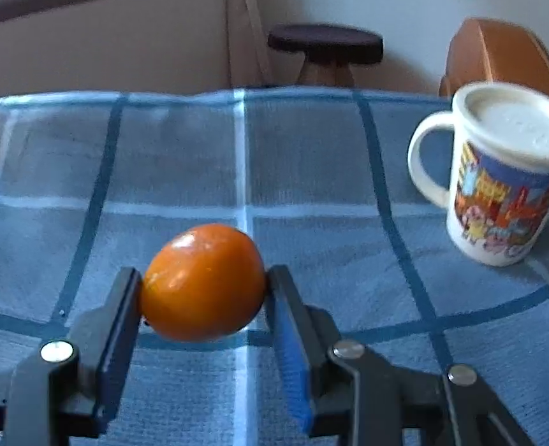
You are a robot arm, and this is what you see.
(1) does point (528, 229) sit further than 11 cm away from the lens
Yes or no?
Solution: Yes
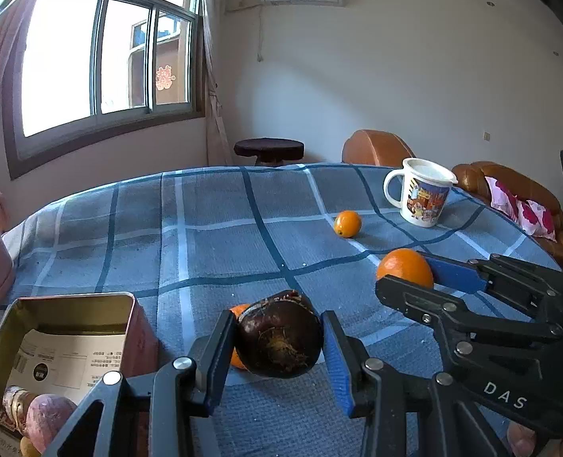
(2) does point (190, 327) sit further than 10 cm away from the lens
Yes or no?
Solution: Yes
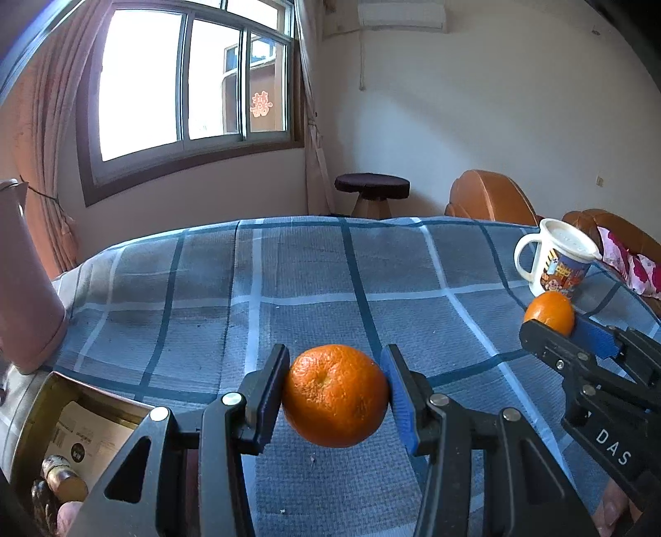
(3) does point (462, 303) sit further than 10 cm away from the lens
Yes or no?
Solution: Yes
